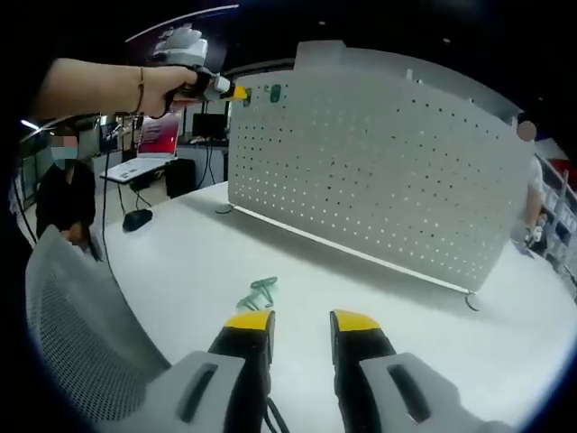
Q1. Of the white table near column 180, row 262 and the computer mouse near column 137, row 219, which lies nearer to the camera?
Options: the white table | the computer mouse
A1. the white table

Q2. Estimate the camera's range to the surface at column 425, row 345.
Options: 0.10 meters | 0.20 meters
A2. 0.20 meters

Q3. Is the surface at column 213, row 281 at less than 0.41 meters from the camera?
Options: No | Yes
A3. Yes

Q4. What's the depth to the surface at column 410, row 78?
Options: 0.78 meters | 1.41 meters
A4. 1.41 meters

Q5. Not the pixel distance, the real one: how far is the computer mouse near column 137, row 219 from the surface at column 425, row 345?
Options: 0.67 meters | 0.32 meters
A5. 0.67 meters

